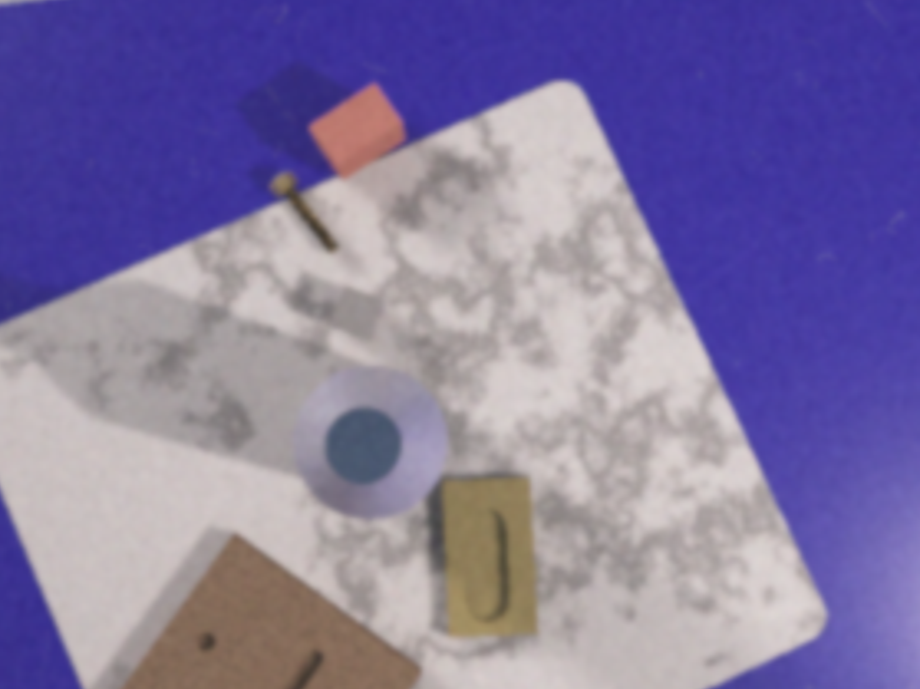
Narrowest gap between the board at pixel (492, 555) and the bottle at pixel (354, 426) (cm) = 0.6
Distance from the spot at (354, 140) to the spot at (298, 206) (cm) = 5.1
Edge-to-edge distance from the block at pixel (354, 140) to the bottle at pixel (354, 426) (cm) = 10.5
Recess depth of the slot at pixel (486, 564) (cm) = 0.5
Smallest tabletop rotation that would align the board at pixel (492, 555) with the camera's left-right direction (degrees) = 87
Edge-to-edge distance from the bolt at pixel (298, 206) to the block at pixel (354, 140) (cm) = 2.0
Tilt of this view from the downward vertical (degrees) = 4
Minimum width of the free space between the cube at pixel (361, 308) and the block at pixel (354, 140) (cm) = 5.9
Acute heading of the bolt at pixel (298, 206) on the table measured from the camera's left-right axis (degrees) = 52
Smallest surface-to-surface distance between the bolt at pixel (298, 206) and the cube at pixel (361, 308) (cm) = 2.0
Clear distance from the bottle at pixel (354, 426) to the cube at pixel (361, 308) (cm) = 1.7
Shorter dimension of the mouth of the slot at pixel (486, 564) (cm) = 2.3
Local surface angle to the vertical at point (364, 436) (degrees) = 90
